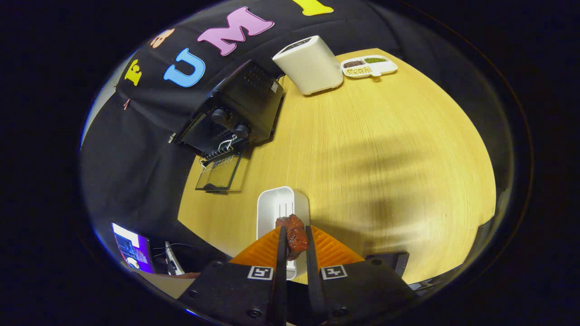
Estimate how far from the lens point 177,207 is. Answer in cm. Approx. 86.8 centimeters
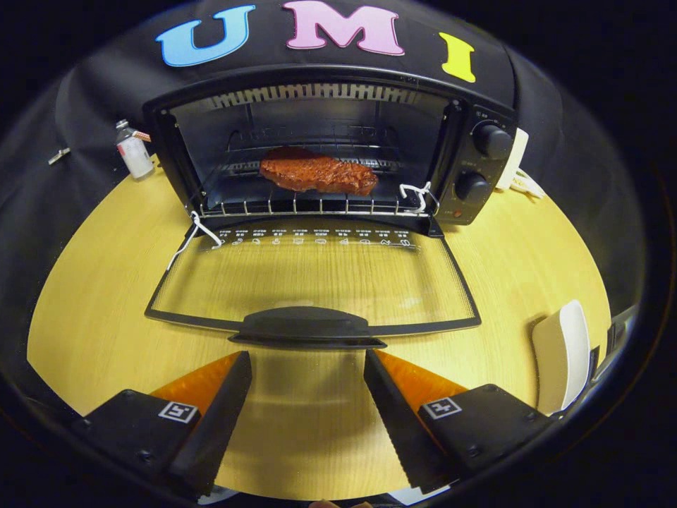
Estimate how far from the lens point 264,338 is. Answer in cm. Approx. 14.1 centimeters
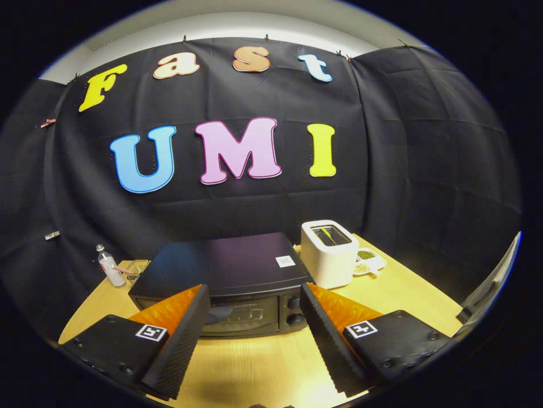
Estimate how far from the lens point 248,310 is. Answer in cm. Approx. 24.7 centimeters
